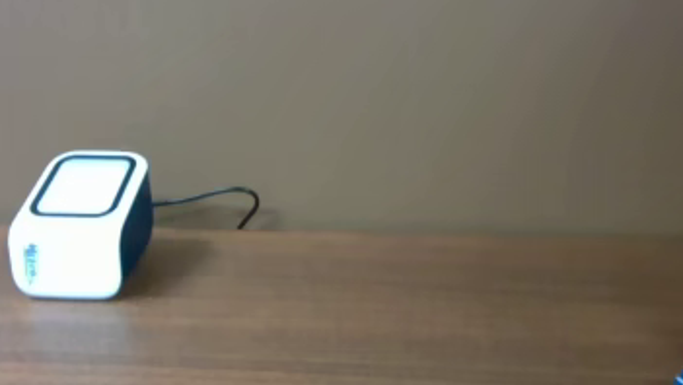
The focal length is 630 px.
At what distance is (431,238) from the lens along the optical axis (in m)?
0.620

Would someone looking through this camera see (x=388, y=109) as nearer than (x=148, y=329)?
No

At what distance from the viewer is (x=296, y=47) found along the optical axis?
592mm

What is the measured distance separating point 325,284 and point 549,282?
0.193 meters

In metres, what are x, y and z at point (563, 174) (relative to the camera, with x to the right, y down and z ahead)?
(0.220, -0.018, 0.620)

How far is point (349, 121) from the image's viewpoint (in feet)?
2.009

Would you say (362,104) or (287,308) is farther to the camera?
(362,104)

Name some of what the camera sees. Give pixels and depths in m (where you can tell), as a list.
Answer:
- thin dark cable [234, 189]
- scanner [82, 222]: 0.498 m

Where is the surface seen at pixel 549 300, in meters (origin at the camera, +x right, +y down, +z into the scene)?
(0.173, 0.089, 0.510)

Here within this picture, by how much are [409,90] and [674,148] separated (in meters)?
0.265

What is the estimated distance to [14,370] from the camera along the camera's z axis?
42.1 cm

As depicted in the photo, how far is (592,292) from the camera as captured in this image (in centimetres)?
52.0

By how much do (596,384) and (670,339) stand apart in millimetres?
93

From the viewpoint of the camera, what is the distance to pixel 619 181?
0.620m

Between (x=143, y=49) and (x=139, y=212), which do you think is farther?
(x=143, y=49)

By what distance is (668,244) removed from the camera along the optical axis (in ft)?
2.015

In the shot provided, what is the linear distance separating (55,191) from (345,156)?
260 millimetres

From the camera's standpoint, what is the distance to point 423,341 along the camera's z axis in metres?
0.454
